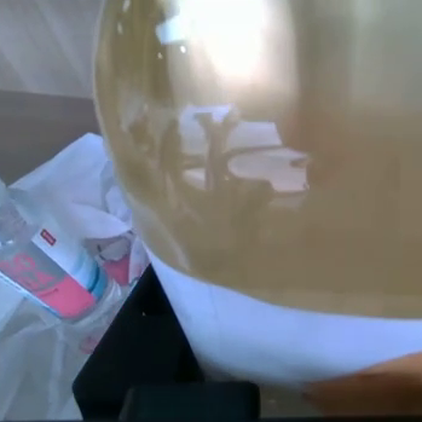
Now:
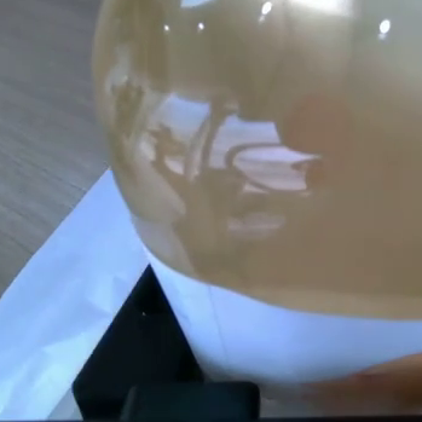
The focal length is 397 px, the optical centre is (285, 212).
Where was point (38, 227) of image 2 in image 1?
out of view
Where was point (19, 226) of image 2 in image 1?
out of view
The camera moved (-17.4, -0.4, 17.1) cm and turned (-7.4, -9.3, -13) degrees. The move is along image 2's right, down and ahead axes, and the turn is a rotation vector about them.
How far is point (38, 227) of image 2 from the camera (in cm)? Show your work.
Match in image 1: out of view, so can't triangulate
Estimated depth ≈ 23.7 cm
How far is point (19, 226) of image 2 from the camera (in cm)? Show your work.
Match in image 1: out of view, so can't triangulate
Estimated depth ≈ 23.7 cm
